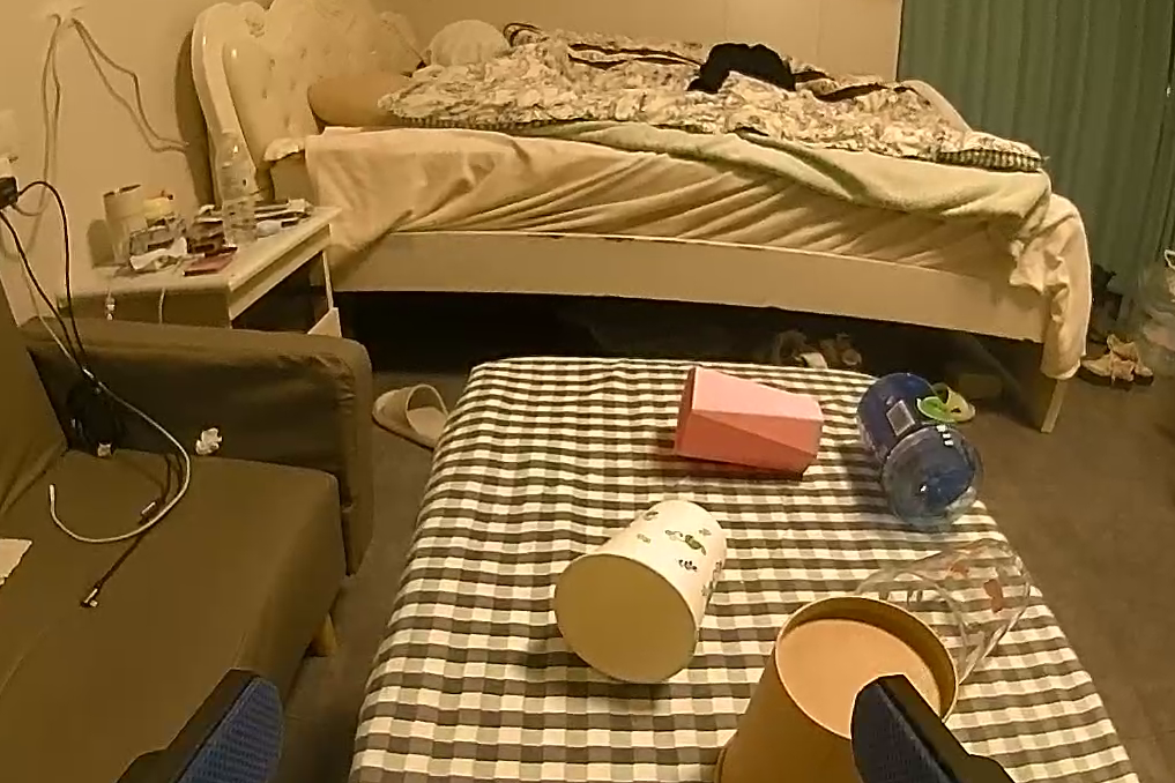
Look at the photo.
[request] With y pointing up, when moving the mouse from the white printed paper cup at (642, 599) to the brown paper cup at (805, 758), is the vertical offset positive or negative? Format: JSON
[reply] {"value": "negative"}
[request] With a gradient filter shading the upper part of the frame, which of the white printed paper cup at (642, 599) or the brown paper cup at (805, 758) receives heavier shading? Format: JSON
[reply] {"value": "the white printed paper cup"}
